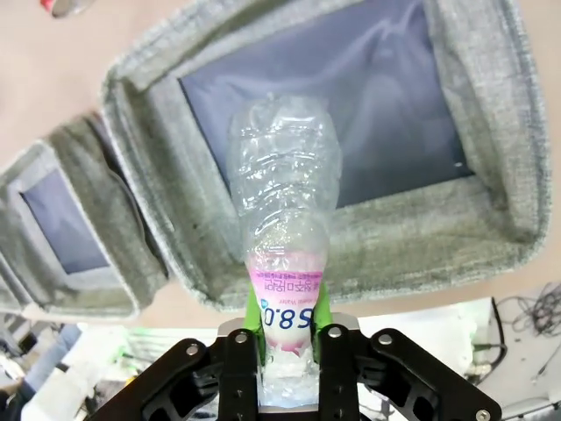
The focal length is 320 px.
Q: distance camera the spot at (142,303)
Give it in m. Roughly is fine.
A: About 0.31 m
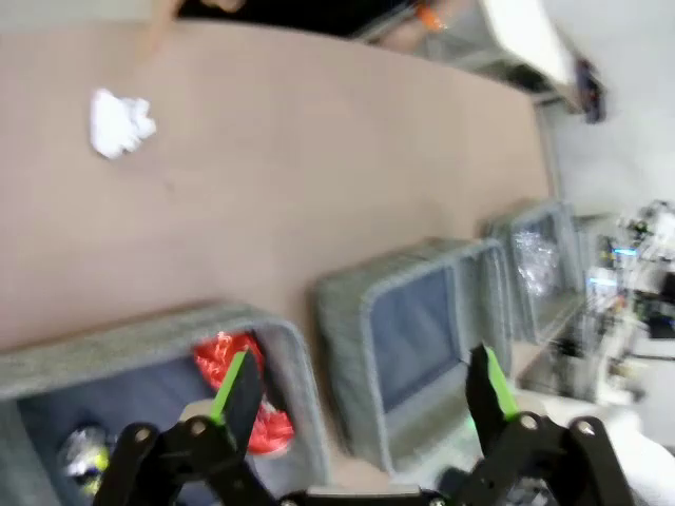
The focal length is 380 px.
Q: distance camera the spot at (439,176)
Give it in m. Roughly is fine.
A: About 0.56 m
